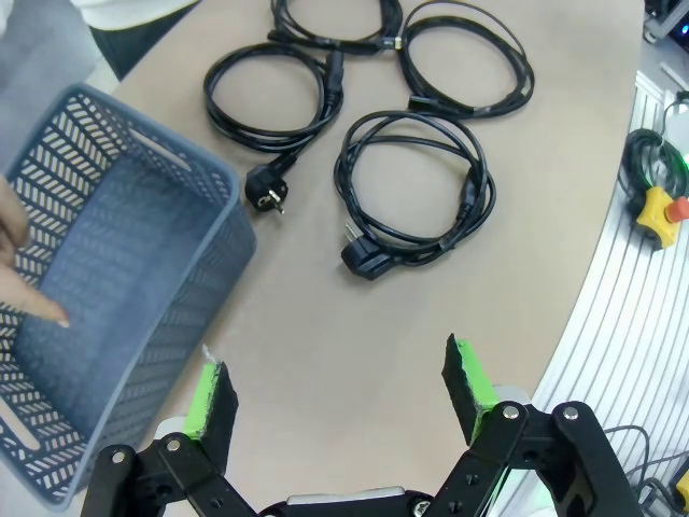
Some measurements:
Which lies at the greater depth: the spot at <640, 127> or the spot at <416, 157>?
[A] the spot at <640, 127> [B] the spot at <416, 157>
Answer:
A
Checking: how far is the spot at <187, 329> from my camera right now?
[A] 56 centimetres [B] 29 centimetres [C] 15 centimetres [D] 107 centimetres
Answer:
B
Estimate depth: the spot at <229, 397>.
[A] 7 centimetres [B] 27 centimetres [C] 54 centimetres [D] 13 centimetres
Answer:
D
Need to know the nearer one: the spot at <121, 459> or the spot at <214, 357>.
[A] the spot at <121, 459> [B] the spot at <214, 357>
Answer:
A
Say the depth of the spot at <73, 44>.
[A] 430 centimetres [B] 223 centimetres [C] 116 centimetres
Answer:
C
